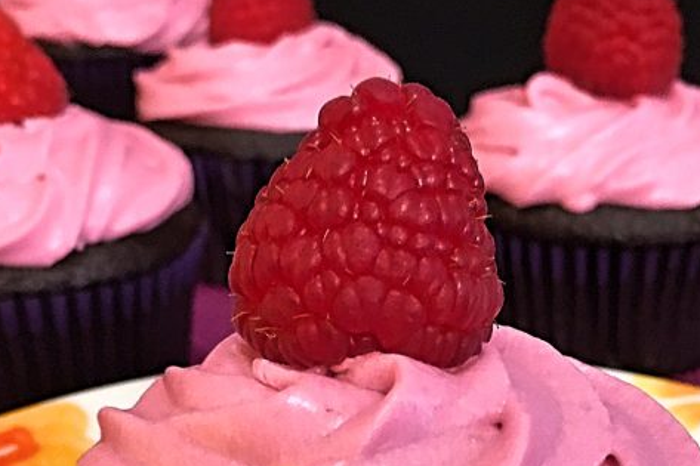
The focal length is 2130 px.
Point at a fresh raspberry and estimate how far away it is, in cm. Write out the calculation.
Position in the image: (370, 238)
Edge pixels: (301, 366), (443, 102)
Apparent span = sqrt((443 - 301)**2 + (366 - 102)**2) = 300 px
True span ~ 3.1 cm
Depth = focal length * true span / apparent span = 2130 * 3.1 / 300 = 22.0 cm
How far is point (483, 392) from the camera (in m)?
0.222
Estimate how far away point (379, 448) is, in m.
0.214
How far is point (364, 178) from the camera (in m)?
0.217
